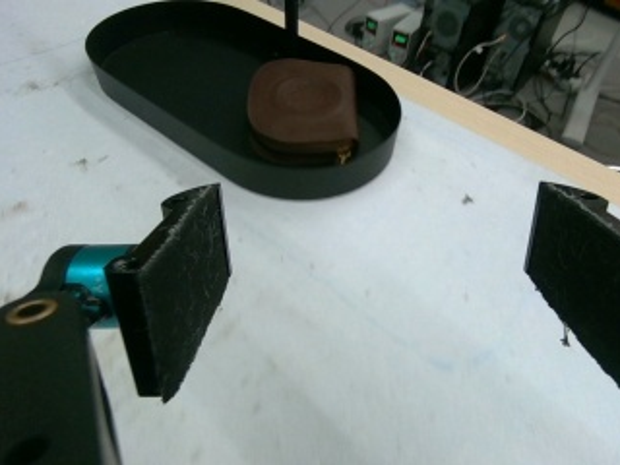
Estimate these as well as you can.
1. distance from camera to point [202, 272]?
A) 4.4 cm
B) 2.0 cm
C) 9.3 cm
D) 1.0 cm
C
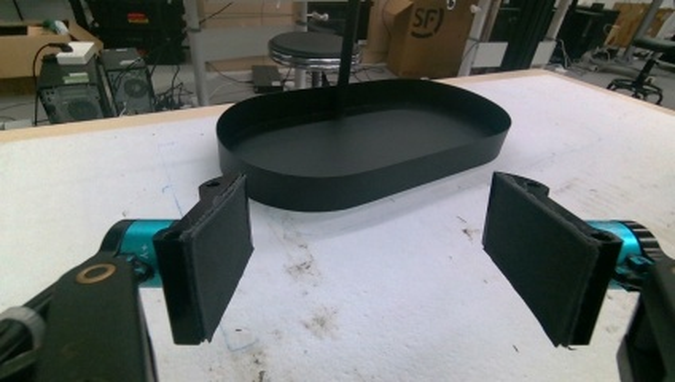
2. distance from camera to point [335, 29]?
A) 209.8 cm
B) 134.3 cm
A
